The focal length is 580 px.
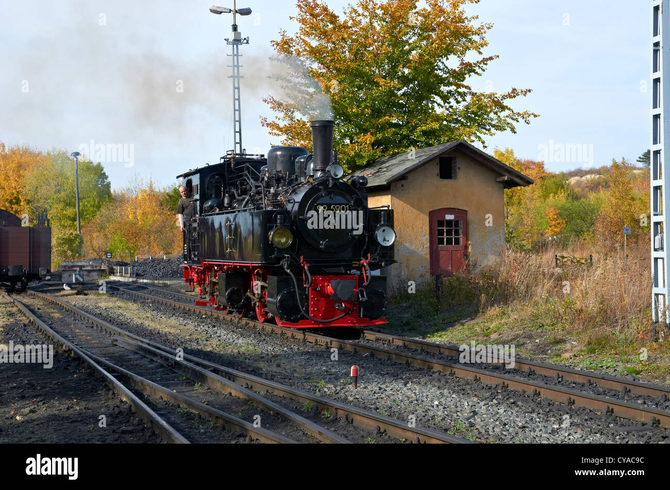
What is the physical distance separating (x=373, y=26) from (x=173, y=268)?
17717mm

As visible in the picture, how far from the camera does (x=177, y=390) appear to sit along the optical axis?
7.48 m

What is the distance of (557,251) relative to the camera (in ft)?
59.3

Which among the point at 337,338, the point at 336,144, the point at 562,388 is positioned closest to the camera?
the point at 562,388

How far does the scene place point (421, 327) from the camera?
12227 millimetres

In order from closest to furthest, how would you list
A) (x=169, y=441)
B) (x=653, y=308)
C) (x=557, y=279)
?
(x=169, y=441)
(x=653, y=308)
(x=557, y=279)

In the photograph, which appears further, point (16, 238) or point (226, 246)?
point (16, 238)

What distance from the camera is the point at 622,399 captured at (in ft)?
21.7

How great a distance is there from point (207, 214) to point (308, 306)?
16.4 ft

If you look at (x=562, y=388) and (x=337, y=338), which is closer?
(x=562, y=388)

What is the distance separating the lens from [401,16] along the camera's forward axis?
21062mm

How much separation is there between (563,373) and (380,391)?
2.46m

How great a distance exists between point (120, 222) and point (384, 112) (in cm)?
2645

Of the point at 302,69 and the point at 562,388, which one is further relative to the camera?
the point at 302,69

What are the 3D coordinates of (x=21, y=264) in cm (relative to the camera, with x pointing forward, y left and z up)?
(2192, 1186, -74)

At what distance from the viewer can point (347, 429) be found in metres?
5.75

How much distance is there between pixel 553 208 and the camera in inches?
1406

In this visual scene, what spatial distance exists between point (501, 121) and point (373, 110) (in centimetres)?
480

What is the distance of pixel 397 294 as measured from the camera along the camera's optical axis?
1520 centimetres

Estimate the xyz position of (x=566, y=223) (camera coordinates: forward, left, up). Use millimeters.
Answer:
(35062, -14007, 1312)

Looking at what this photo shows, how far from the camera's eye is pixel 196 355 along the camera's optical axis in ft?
31.4

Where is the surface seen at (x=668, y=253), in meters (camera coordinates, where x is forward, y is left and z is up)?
(9.06, -5.22, -0.14)

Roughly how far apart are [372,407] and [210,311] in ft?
28.7
